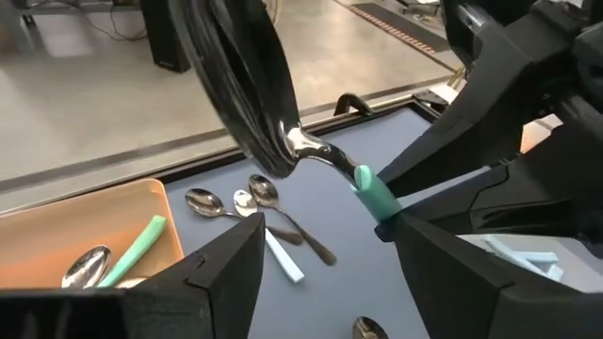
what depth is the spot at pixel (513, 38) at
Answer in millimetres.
105 millimetres

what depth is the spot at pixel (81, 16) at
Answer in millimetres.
2758 millimetres

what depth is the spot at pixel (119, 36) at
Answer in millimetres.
2549 millimetres

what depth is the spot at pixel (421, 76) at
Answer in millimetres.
2677 millimetres

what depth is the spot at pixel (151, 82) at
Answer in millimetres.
2152 millimetres

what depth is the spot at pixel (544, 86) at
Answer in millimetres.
108 millimetres

